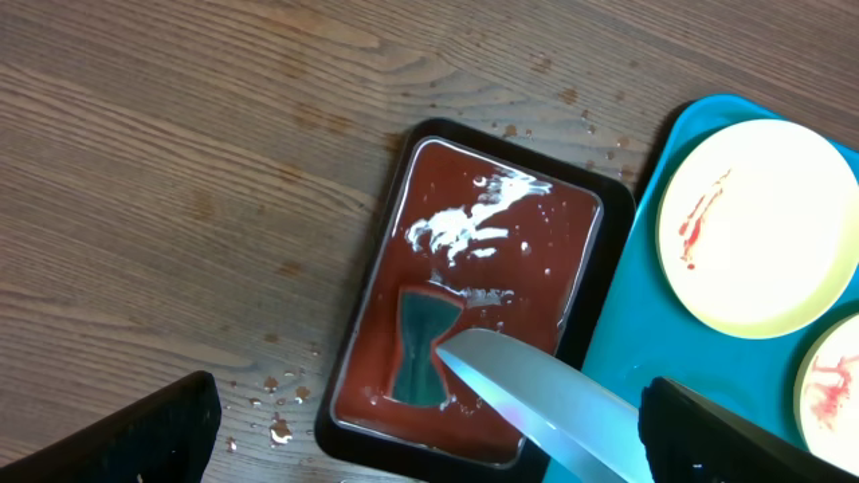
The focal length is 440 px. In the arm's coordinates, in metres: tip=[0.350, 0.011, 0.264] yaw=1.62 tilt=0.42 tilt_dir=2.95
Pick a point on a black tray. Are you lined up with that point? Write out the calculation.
Black tray: at (363, 448)
Where the gripper would land: (394, 268)
Error right in the picture: about -0.027 m
Error up in the picture: about -0.152 m
Picture right, in the arm's axes = (cos(yaw), sin(yaw)) = (cos(1.62), sin(1.62)) = (-0.049, 0.999)
Picture up, in the arm's axes = (-sin(yaw), cos(yaw)) = (-0.999, -0.049)
Move = error right * picture right + error up * picture up = -0.027 * (-0.049, 0.999) + (-0.152) * (-0.999, -0.049) = (0.153, -0.020) m
Goal = tip + move = (0.350, 0.011) + (0.153, -0.020) = (0.503, -0.009) m
Length of the move = sqrt(0.153^2 + (-0.020)^2) = 0.154 m
Lined up (within 0.02 m)? 0.154 >= 0.02, so no
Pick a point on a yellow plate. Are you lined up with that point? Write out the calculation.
Yellow plate: at (759, 209)
Where the gripper would land: (394, 268)
Error right in the picture: about 0.323 m
Error up in the picture: about 0.052 m
Picture right, in the arm's axes = (cos(yaw), sin(yaw)) = (cos(1.62), sin(1.62)) = (-0.049, 0.999)
Picture up, in the arm's axes = (-sin(yaw), cos(yaw)) = (-0.999, -0.049)
Move = error right * picture right + error up * picture up = 0.323 * (-0.049, 0.999) + 0.052 * (-0.999, -0.049) = (-0.068, 0.320) m
Goal = tip + move = (0.350, 0.011) + (-0.068, 0.320) = (0.282, 0.331) m
Length of the move = sqrt((-0.068)^2 + 0.320^2) = 0.327 m
Lined up (within 0.02 m)? 0.327 >= 0.02, so no
